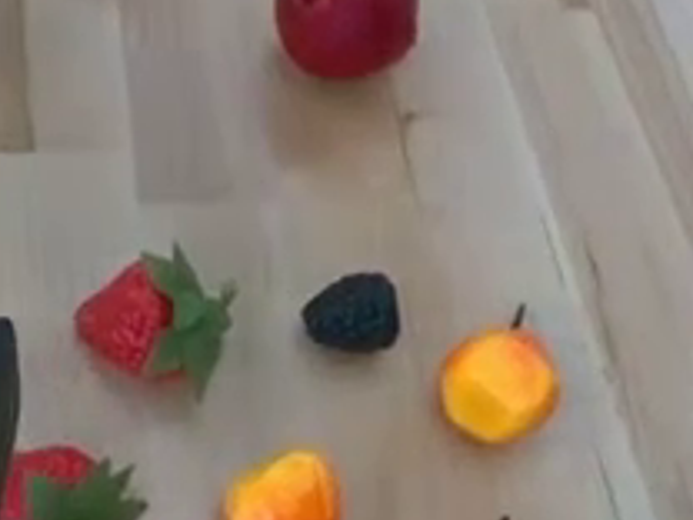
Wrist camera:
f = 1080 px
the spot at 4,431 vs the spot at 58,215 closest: spot at 4,431
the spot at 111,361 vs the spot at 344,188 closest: spot at 111,361
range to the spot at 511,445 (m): 0.310
